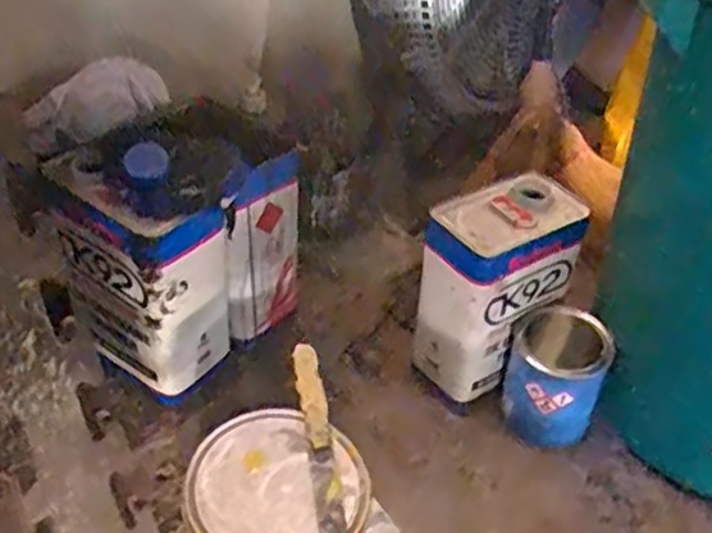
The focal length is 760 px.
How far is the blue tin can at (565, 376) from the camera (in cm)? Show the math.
Endpoints: (558, 305), (558, 447)
True span ≈ 16.2 cm
Span in the image = 447 - 305 = 142 px
Depth = focal length * true span / span in the image = 760 * 16.2 / 142 = 86.7 cm
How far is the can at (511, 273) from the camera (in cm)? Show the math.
Endpoints: (551, 178), (414, 365)
True span ≈ 27.7 cm
Span in the image = sqrt((551 - 414)^2 + (365 - 178)^2) = 232 px
Depth = focal length * true span / span in the image = 760 * 27.7 / 232 = 90.7 cm
